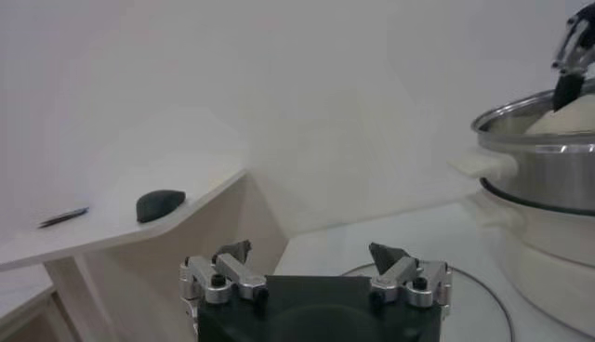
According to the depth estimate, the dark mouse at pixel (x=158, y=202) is 53.7 cm from the camera.
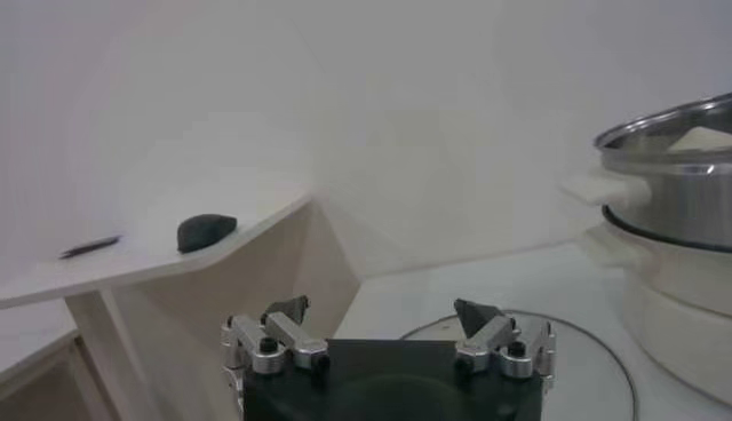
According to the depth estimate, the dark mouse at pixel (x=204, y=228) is 54.2 cm from the camera.
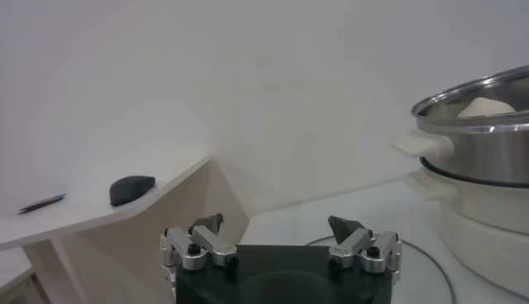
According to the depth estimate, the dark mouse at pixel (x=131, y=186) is 52.2 cm from the camera.
